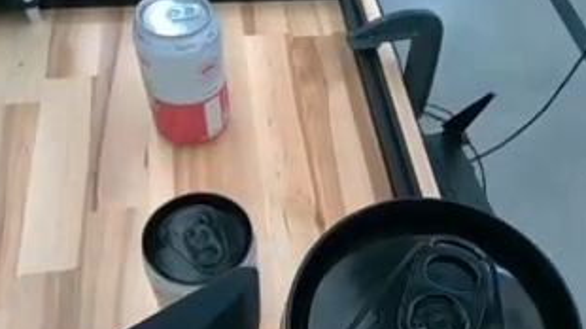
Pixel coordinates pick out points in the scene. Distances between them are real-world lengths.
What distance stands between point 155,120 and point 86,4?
20.0 centimetres

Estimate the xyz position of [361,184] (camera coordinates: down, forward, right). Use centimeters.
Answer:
(1.7, 52.8, 6.1)

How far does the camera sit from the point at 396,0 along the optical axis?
2039 millimetres

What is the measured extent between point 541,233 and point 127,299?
125.4cm

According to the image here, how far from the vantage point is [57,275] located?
0.47 m

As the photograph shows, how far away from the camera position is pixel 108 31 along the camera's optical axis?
64.2cm

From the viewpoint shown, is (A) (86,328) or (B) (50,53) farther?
(B) (50,53)

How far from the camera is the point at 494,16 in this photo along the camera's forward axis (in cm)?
201.0

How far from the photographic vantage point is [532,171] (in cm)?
159.5

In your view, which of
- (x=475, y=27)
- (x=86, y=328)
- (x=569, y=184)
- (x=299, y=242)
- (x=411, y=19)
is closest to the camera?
(x=86, y=328)

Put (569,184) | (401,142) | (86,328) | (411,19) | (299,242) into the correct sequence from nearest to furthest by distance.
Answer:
(86,328)
(299,242)
(401,142)
(411,19)
(569,184)

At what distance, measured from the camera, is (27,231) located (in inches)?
19.53

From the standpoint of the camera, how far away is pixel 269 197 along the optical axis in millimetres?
518

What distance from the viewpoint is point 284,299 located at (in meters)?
0.46

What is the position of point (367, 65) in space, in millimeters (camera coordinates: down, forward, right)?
(-98, 606, 76)

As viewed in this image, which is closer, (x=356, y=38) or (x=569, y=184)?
(x=356, y=38)

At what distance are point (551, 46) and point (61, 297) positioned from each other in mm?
1848

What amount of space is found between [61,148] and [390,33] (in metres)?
0.32

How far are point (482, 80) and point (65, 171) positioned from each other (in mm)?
1517

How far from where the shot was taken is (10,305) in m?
0.46

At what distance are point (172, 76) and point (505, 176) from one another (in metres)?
1.29

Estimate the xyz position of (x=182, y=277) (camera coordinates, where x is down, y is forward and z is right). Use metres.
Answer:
(0.055, 0.305, -0.052)

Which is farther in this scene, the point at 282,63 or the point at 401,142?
the point at 282,63
